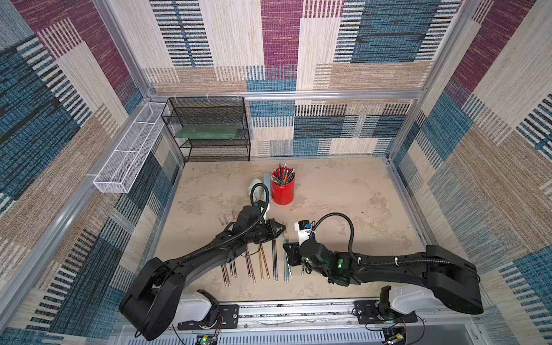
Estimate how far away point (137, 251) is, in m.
0.872
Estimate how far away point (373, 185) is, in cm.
111.2
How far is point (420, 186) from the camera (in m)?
1.032
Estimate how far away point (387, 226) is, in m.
0.967
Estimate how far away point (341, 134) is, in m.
1.169
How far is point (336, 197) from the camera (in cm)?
105.9
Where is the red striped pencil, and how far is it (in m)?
(227, 278), 0.831 m
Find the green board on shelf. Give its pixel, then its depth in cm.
(187, 132), 100.1 cm
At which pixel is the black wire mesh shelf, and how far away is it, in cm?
(205, 129), 99.4 cm
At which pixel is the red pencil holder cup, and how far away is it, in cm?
(283, 178), 96.4 cm
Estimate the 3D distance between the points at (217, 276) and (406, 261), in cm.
65.2
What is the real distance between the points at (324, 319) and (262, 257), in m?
0.306
